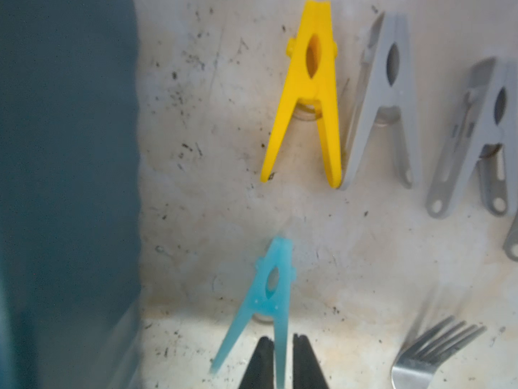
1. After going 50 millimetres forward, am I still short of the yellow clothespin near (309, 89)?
no
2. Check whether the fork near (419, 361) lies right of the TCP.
yes
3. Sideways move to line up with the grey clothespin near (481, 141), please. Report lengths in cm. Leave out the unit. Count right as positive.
7.2
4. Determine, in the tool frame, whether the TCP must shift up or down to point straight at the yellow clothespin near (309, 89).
up
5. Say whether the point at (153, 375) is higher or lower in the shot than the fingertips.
lower
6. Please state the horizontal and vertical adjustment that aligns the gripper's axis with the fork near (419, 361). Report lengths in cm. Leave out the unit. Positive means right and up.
6.7, -3.4
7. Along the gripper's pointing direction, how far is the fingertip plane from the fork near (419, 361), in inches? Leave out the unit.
0.5
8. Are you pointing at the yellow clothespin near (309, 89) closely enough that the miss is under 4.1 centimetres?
no
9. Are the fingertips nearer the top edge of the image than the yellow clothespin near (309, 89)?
no
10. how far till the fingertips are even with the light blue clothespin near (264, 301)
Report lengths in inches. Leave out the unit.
0.4
